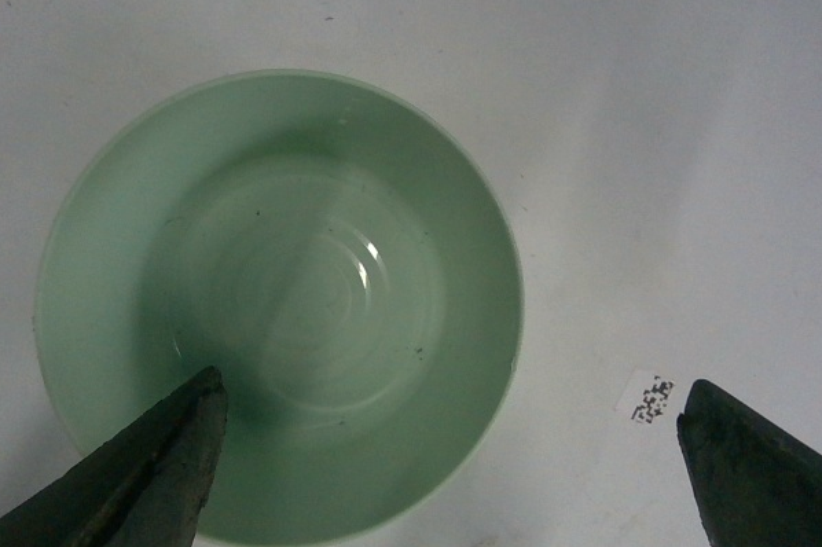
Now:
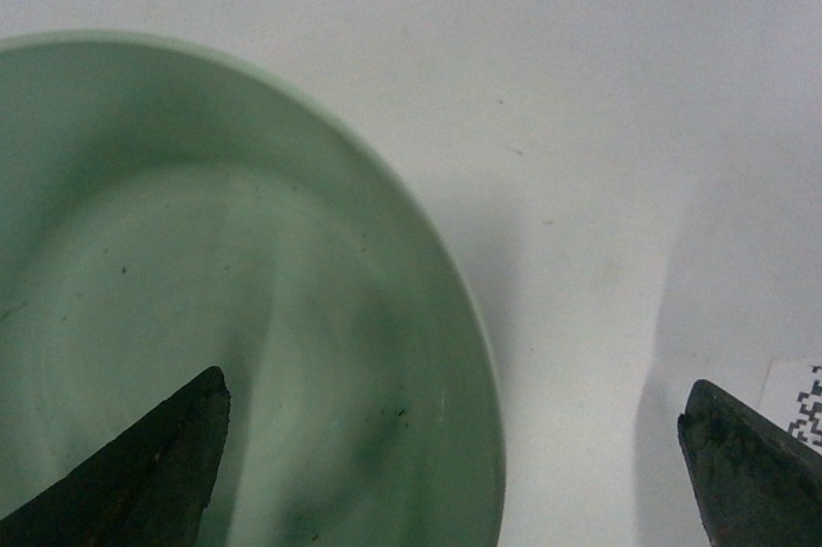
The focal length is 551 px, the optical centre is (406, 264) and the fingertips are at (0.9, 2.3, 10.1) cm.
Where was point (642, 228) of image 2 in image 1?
[582, 270]
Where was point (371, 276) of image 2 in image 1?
[423, 261]
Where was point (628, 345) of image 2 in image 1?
[562, 342]
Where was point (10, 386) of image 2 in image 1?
[154, 272]
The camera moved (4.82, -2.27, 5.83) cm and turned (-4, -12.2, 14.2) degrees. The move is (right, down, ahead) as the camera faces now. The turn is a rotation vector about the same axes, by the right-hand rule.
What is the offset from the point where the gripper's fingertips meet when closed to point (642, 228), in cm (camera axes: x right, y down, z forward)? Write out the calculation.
Same point in image 1: (582, 270)
Lens distortion: small
Corrected for the turn = (582, 270) rotated by (4, 12.2, -14.2) degrees = (714, 167)
Parallax in x = 714 - 642 = 72 px
Pixels from centre = 714 - 406 = 308 px
Depth = (focal length × move right - pixels from centre × move ahead) / parallax = (551 × 4.82 - 308 × 5.83) / 72 = (2655.82 - 1795.64) / 72 = 860.18 / 72 = 11.9 cm
Right of the camera = (x - centre x) × depth / focal length = (642 - 406) × 11.9 / 551 = 5.1 cm
Down from the camera = (y - centre y) × depth / focal length = (228 - 264) × 11.9 / 551 = -0.8 cm
From the fingertips = (right, down, depth) - fingertips = (5.1, -0.8, 11.9) - (0.9, 2.3, 10.1) = (4.2, -3.1, 1.8) cm
Is that point where the fingertips would close? no
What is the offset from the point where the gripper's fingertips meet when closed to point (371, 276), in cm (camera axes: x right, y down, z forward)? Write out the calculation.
Same point in image 1: (423, 261)
Lens distortion: small
Corrected for the turn = (423, 261) rotated by (4, 12.2, -14.2) degrees = (536, 203)
Parallax in x = 536 - 371 = 165 px
Pixels from centre = 536 - 406 = 130 px
Depth = (focal length × move right - pixels from centre × move ahead) / parallax = (551 × 4.82 - 130 × 5.83) / 165 = (2655.82 - 757.9) / 165 = 1897.92 / 165 = 11.5 cm
Right of the camera = (x - centre x) × depth / focal length = (371 - 406) × 11.5 / 551 = -0.7 cm
Down from the camera = (y - centre y) × depth / focal length = (276 - 264) × 11.5 / 551 = 0.3 cm
From the fingertips = (right, down, depth) - fingertips = (-0.7, 0.3, 11.5) - (0.9, 2.3, 10.1) = (-1.6, -2.0, 1.4) cm
Is that point where the fingertips would close? no
